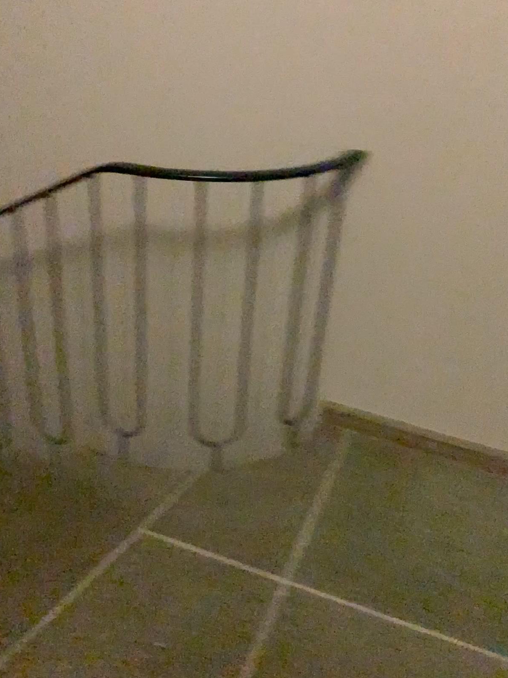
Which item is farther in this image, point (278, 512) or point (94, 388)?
point (94, 388)

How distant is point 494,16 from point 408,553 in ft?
4.49

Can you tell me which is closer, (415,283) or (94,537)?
(94,537)

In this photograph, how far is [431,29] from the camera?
1.65 meters

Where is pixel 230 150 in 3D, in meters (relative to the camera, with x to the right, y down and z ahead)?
(-0.07, -0.56, 1.99)

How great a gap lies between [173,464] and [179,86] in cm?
142

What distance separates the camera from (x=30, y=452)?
2688mm

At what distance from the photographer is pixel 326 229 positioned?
2009 millimetres

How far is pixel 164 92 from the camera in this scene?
78.0 inches

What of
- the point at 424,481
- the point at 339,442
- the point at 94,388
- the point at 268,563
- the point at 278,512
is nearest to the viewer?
the point at 268,563

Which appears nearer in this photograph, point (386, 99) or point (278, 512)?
point (386, 99)

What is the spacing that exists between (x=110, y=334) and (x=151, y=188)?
23.8 inches

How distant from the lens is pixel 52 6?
1.98 metres

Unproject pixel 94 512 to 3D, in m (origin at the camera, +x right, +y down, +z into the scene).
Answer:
(-0.44, 0.48, 1.88)

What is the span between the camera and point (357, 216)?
76.9 inches

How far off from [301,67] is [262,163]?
0.29m

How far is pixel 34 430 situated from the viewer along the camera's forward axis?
109 inches

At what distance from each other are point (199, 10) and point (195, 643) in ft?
5.28

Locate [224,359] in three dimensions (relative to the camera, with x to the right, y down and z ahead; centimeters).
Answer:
(-10, 7, 236)

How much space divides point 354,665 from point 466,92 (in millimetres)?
1390

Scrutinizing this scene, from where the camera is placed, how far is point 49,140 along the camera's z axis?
220cm

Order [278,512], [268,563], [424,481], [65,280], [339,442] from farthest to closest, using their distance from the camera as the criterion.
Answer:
[65,280], [339,442], [424,481], [278,512], [268,563]

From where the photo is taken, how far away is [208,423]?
2517mm
